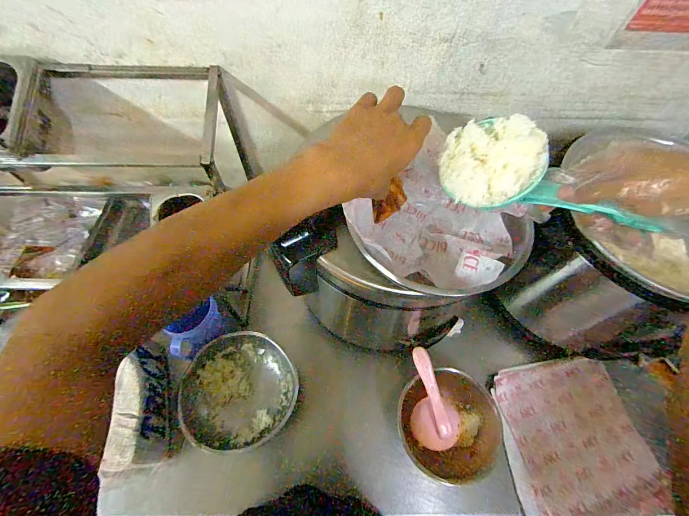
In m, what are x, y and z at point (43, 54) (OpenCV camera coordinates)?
(-0.502, -0.339, 0.546)

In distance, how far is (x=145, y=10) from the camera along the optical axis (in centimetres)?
49.6

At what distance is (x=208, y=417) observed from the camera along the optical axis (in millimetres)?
653

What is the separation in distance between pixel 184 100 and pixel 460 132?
21.82 inches

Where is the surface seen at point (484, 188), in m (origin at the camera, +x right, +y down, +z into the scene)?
(0.132, -0.065, 0.308)

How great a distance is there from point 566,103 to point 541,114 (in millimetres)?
44

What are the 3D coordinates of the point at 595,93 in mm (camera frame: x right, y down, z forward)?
(473, -311, 619)

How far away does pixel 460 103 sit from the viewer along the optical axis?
634 mm

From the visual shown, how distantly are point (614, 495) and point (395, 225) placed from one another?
2.259 ft

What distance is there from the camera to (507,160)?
306 millimetres

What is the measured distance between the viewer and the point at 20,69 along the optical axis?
1.776 ft

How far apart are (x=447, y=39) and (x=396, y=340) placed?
54.5 centimetres

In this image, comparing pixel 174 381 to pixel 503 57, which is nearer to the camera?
pixel 503 57

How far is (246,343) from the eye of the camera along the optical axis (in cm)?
71.2

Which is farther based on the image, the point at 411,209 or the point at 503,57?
the point at 503,57

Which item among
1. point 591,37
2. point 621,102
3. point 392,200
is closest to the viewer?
point 392,200

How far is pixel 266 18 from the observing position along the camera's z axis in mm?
513

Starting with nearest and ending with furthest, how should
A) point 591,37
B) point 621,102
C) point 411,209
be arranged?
point 411,209, point 591,37, point 621,102

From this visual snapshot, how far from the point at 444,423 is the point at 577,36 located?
0.700m

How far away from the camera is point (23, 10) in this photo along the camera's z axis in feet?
1.632

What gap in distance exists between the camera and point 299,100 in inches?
25.18

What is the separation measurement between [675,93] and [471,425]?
2.487ft
